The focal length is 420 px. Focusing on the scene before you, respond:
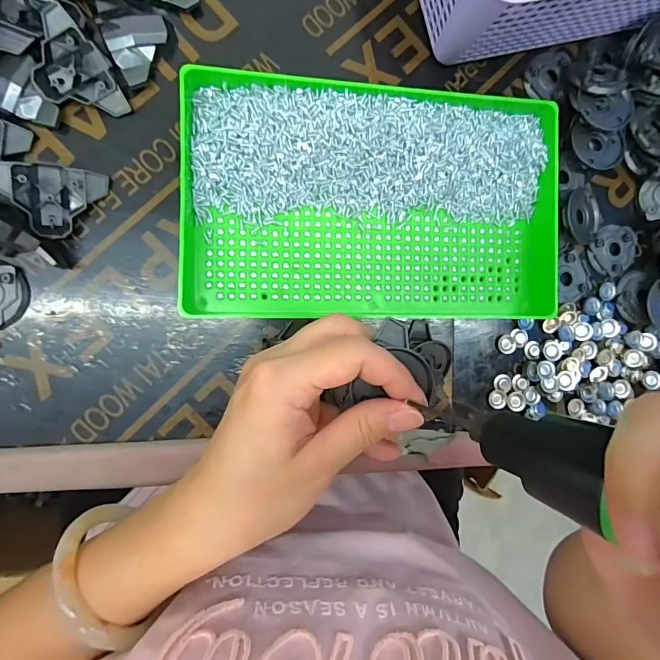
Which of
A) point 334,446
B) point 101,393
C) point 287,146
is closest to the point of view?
point 334,446

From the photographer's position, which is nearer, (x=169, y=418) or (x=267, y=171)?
(x=267, y=171)

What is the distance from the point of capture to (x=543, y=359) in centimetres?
31.5

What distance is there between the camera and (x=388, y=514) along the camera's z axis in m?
0.328

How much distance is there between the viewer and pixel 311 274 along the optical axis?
0.284m

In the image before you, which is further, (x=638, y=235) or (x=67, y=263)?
(x=638, y=235)

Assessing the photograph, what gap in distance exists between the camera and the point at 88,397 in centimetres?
28.3

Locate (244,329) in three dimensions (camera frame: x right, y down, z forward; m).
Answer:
(-0.058, -0.001, 0.293)

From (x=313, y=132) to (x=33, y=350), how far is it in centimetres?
22.3

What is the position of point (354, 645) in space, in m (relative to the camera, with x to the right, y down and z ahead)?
(0.013, 0.152, 0.212)

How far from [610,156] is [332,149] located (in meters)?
0.216

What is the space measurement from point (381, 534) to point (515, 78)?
352 mm

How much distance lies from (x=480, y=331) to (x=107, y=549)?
0.264 m

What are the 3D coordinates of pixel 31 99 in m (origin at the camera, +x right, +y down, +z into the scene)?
(-0.183, -0.143, 0.261)

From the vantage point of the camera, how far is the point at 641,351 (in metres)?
0.323

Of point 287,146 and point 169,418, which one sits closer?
point 287,146

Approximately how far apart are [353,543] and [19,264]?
27.8 cm

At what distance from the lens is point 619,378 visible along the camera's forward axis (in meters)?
0.327

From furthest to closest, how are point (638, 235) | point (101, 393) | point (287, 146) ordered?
point (638, 235)
point (101, 393)
point (287, 146)

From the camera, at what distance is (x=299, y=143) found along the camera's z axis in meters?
0.254

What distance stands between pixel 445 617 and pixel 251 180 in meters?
0.277

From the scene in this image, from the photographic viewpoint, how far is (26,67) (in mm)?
254

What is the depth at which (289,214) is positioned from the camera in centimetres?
27.8
